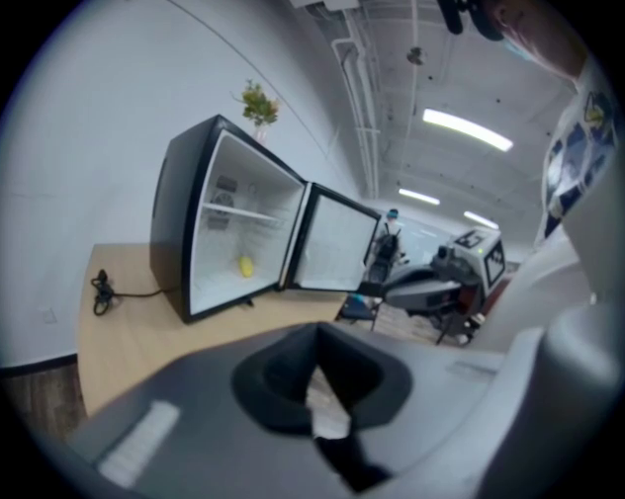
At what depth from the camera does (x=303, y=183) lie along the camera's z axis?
1.797ft

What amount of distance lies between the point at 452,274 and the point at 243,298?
1.763ft

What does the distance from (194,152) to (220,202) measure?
0.262 m

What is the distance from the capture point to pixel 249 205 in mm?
601

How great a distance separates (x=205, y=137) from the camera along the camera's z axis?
205 mm

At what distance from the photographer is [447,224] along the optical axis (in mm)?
3645

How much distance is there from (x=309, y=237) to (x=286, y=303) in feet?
0.920

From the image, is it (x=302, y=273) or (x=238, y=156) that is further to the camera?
(x=302, y=273)

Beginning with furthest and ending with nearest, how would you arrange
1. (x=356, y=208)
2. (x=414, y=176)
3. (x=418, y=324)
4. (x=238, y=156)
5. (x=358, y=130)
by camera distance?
(x=414, y=176), (x=418, y=324), (x=358, y=130), (x=356, y=208), (x=238, y=156)

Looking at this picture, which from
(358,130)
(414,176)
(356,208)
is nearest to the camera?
(356,208)

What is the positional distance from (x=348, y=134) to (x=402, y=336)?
3814 millimetres

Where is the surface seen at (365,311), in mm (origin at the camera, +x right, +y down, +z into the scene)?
(547, 649, 1433)

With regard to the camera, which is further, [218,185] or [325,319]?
[325,319]

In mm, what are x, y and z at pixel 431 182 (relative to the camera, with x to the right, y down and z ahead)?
(3572, -2037, 3545)

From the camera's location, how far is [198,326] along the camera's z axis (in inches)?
12.32

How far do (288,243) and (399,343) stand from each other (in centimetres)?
55.7

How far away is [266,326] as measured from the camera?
414mm

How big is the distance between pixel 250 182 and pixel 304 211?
25.7cm

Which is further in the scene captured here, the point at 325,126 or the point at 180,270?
the point at 325,126

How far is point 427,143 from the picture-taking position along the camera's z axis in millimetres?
2472

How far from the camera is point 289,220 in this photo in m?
0.584

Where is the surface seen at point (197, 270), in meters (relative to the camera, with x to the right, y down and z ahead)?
(-0.413, 0.074, 0.459)

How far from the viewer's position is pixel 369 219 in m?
0.706
